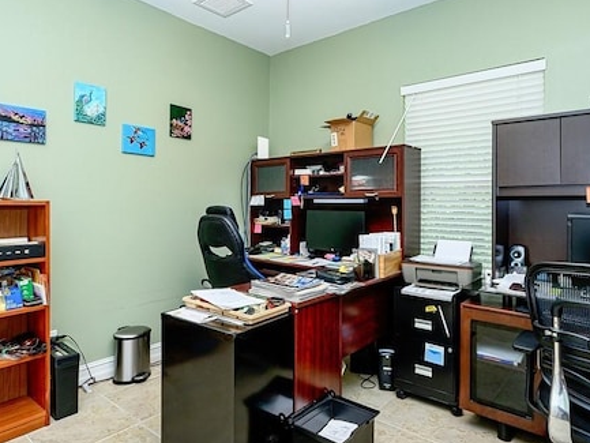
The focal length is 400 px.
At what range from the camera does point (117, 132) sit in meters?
2.97

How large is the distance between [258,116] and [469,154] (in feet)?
6.92

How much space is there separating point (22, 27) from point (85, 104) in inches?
22.3

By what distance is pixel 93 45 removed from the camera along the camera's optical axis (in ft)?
9.20

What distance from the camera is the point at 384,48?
349cm

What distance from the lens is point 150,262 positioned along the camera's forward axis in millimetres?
3239

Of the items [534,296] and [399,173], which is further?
[399,173]

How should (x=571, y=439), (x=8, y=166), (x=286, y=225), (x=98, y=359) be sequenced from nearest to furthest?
1. (x=571, y=439)
2. (x=8, y=166)
3. (x=98, y=359)
4. (x=286, y=225)

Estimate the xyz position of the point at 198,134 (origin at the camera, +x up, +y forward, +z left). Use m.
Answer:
(0.79, 3.58, 0.89)

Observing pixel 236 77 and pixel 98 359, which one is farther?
pixel 236 77

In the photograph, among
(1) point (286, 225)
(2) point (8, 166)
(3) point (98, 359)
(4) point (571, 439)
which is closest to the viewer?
(4) point (571, 439)

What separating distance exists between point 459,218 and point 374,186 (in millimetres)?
689

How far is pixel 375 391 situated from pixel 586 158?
1.93 metres

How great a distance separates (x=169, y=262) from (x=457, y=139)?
2.53 meters

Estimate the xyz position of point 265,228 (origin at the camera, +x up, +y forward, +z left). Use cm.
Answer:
(-7, 405, 32)

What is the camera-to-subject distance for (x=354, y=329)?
260cm

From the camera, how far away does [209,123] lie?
3.67m

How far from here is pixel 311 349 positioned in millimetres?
2037

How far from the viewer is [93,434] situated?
2215mm

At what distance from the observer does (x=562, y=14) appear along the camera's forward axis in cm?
273

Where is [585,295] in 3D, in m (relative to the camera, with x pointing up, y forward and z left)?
(-0.28, 1.58, -1.08)

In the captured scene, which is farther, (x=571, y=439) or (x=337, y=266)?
(x=337, y=266)

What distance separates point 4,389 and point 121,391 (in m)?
0.71
